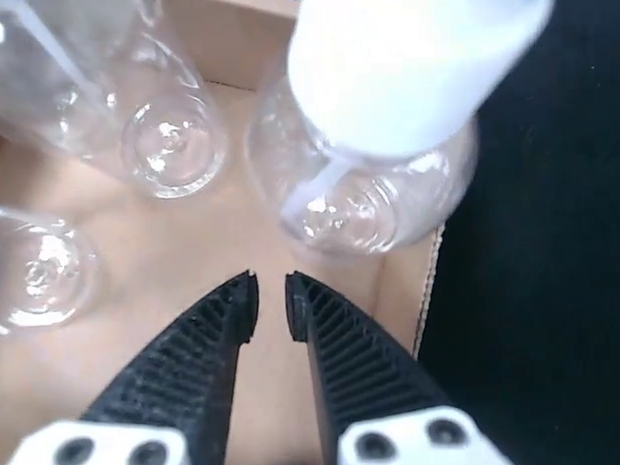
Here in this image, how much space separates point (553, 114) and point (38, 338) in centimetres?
21.0

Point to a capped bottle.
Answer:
[366,203]

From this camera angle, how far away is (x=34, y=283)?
0.531 ft

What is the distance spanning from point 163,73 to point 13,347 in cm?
11.3

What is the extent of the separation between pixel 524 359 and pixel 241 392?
10.1cm

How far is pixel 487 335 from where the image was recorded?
165mm

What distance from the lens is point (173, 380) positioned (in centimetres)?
9.2

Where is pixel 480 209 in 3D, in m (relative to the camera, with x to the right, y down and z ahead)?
(0.064, -0.009, 0.172)

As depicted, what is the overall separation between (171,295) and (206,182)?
4.3 cm

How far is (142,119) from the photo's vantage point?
0.167m

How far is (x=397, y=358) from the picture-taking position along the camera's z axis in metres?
0.099

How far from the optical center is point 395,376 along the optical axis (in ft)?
0.310

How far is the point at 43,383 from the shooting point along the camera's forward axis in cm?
16.0

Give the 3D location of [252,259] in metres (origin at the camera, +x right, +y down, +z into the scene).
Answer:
(-0.021, 0.010, 0.164)

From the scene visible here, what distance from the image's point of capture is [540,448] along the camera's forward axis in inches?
6.37
